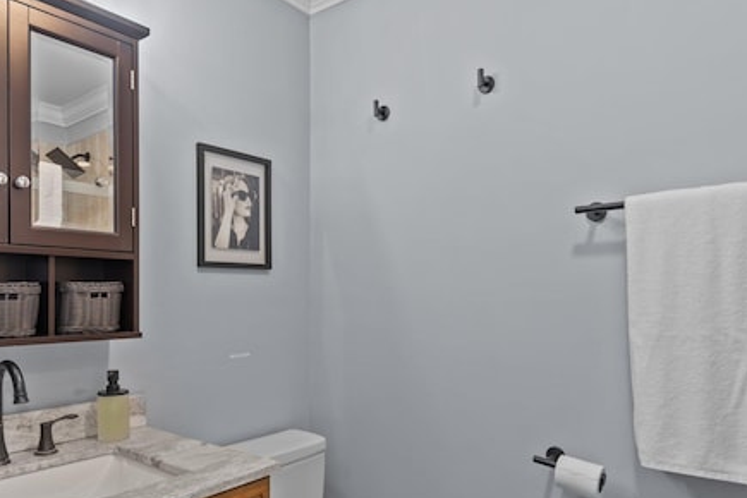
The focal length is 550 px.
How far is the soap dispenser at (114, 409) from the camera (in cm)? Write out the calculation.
Endpoints: (112, 369), (112, 442)
True size ≈ 19.5 cm
Size in the image = 442 - 369 = 73 px
Distance = focal length * true size / size in the image = 550 * 19.5 / 73 = 146.9 cm
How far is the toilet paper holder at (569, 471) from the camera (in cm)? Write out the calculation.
Endpoints: (533, 455), (604, 486)
True size ≈ 22.3 cm
Size in the image = sqrt((604 - 533)^2 + (486 - 455)^2) = 77 px
Distance = focal length * true size / size in the image = 550 * 22.3 / 77 = 159.3 cm
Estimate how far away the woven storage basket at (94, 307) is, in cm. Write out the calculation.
Endpoints: (57, 307), (121, 307)
True size ≈ 16.1 cm
Size in the image = 121 - 57 = 64 px
Distance = focal length * true size / size in the image = 550 * 16.1 / 64 = 138.4 cm
